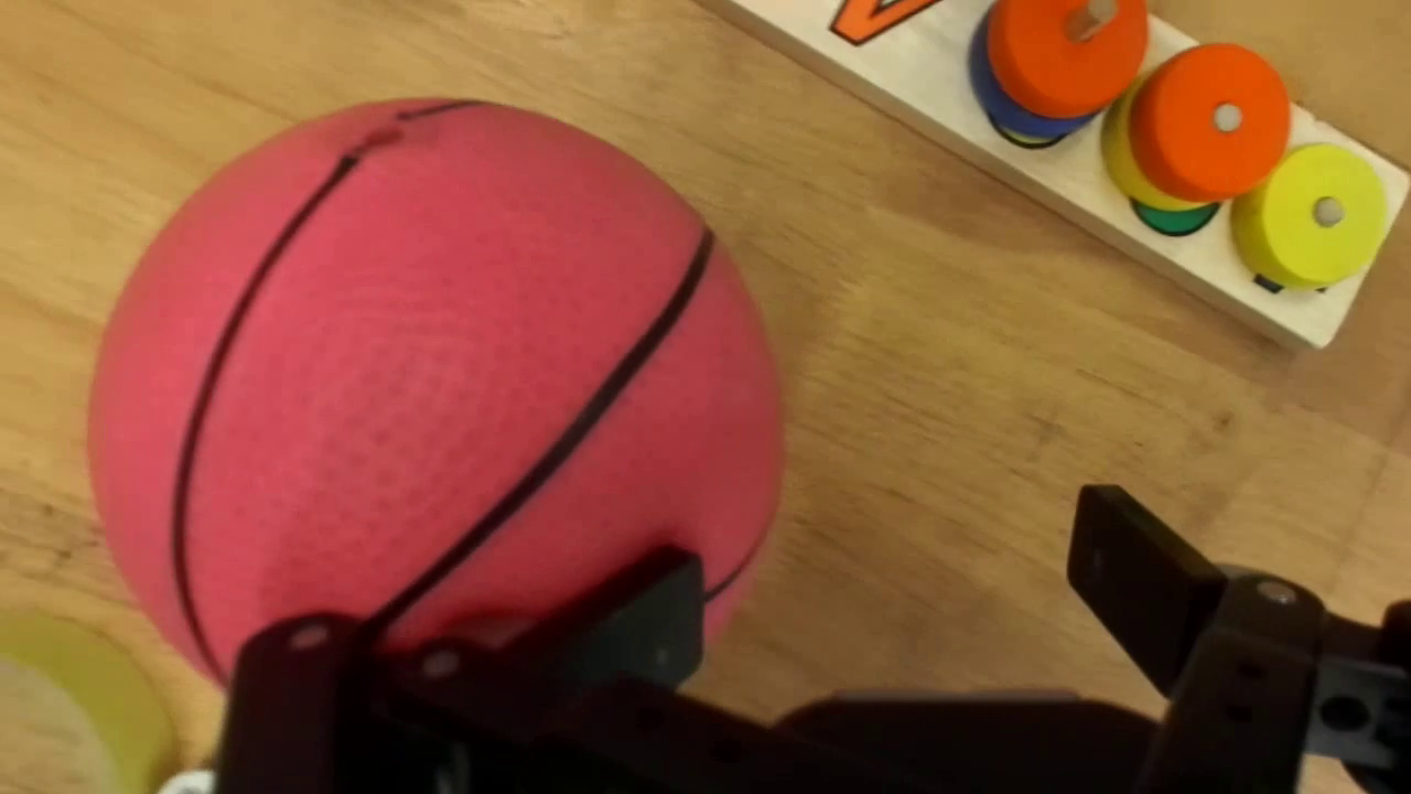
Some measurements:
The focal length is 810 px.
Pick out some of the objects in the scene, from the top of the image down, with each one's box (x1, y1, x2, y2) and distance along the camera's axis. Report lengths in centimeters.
1. wooden stacking toy board: [699, 0, 1411, 347]; 19.3 cm
2. orange wooden disc: [988, 0, 1149, 118]; 18.7 cm
3. blue wooden disc: [969, 12, 1097, 139]; 20.1 cm
4. orange wooden disc: [1131, 44, 1291, 202]; 19.2 cm
5. yellow round object: [1101, 77, 1208, 212]; 20.6 cm
6. pink basketball: [89, 100, 783, 679]; 10.5 cm
7. yellow round object: [1231, 143, 1387, 289]; 20.5 cm
8. yellow wooden disc: [0, 612, 177, 794]; 19.4 cm

